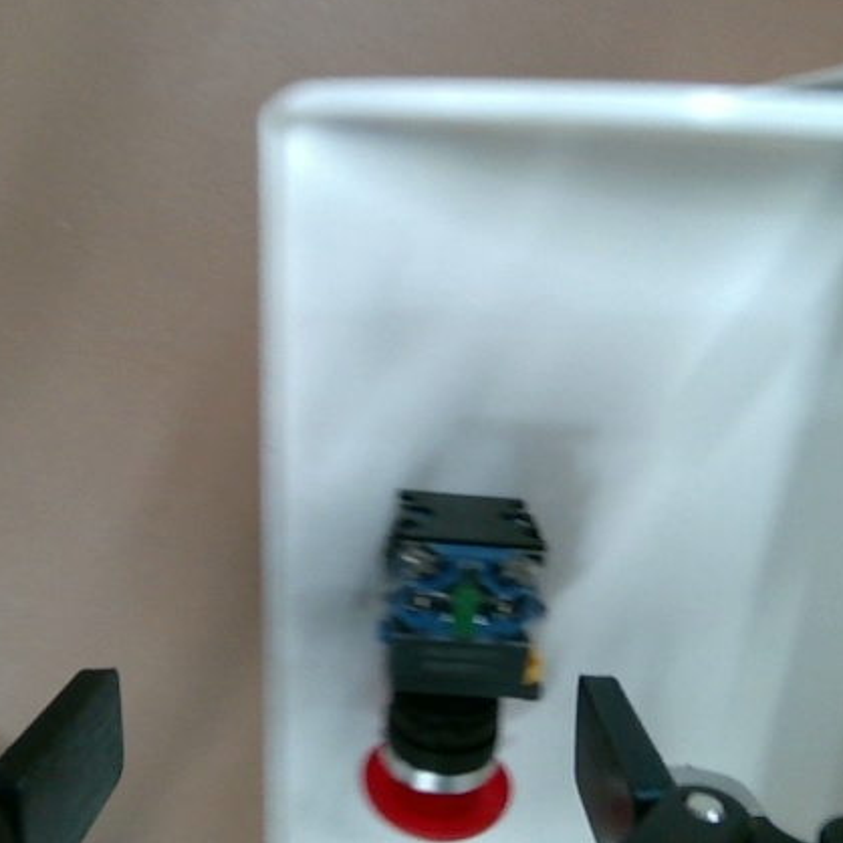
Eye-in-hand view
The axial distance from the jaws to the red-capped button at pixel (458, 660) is 9 millimeters.
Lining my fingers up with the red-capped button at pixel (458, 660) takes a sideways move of 22 millimeters right.
